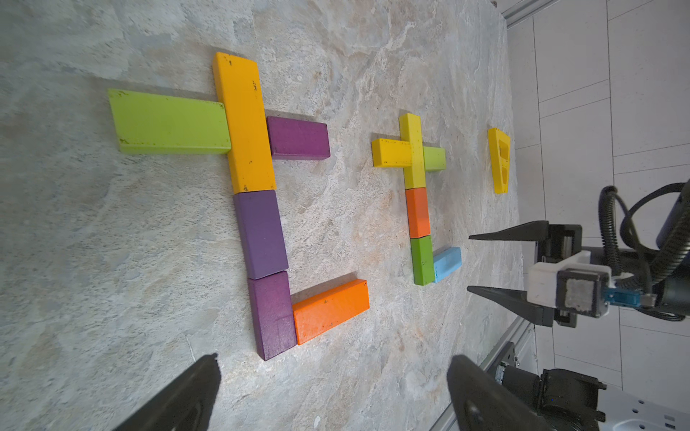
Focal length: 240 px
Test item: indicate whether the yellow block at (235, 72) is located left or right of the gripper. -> left
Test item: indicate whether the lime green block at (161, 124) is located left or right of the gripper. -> left
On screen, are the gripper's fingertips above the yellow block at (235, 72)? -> no
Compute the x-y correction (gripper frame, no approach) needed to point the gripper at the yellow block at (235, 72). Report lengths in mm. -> 70 mm left and 102 mm up
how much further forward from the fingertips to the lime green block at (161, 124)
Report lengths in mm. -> around 90 mm
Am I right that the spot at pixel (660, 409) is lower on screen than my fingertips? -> yes
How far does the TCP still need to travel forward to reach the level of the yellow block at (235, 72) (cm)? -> around 13.5 cm
